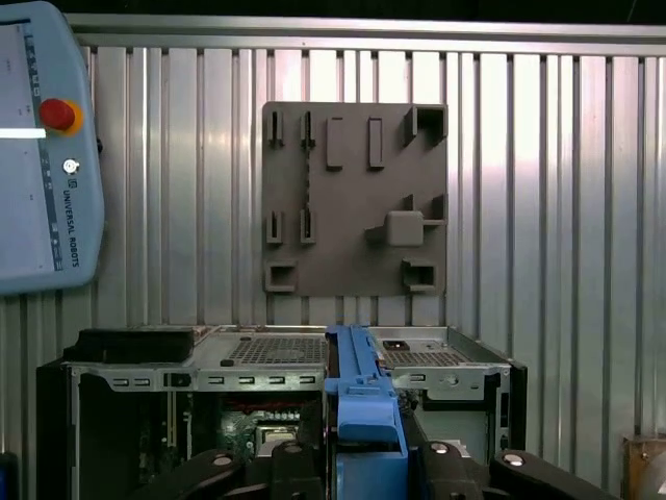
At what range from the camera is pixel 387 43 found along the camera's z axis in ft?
1.54

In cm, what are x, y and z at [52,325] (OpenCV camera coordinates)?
(-31.6, 8.0, 45.9)

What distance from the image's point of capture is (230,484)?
0.10 m

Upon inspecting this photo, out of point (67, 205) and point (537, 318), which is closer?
point (67, 205)

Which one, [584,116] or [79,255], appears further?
[584,116]

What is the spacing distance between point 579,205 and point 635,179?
7.5 cm

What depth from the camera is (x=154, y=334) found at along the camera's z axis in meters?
0.33

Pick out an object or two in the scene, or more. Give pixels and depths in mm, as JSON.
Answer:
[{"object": "teach pendant", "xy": [42, 157], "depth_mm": 420}]

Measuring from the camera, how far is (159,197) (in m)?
0.46

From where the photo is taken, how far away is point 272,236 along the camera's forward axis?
439 mm

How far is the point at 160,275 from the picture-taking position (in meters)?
0.46

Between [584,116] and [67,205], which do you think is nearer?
[67,205]

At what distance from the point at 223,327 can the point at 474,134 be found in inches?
14.05

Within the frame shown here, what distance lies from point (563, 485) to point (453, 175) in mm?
415

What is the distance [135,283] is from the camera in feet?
1.51

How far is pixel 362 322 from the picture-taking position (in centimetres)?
47.0

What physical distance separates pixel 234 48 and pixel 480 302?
40.5 centimetres

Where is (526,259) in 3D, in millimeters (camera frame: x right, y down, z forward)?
(225, 6, 478)
